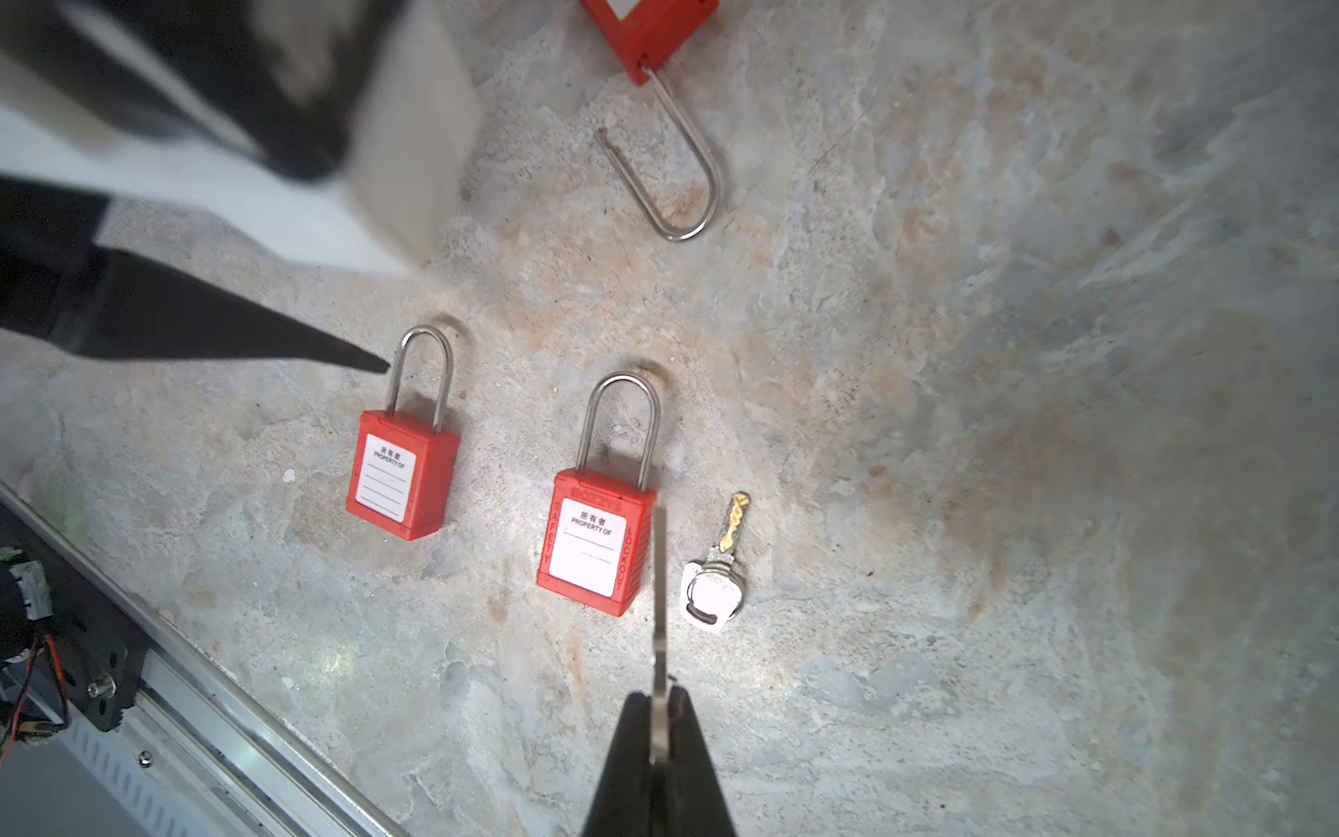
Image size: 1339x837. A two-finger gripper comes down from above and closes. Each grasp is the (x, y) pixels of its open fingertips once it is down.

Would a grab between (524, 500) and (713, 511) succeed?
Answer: Yes

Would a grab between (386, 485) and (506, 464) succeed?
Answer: No

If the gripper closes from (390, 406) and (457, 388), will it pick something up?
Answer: No

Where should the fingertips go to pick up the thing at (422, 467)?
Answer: [[371, 406], [474, 448]]

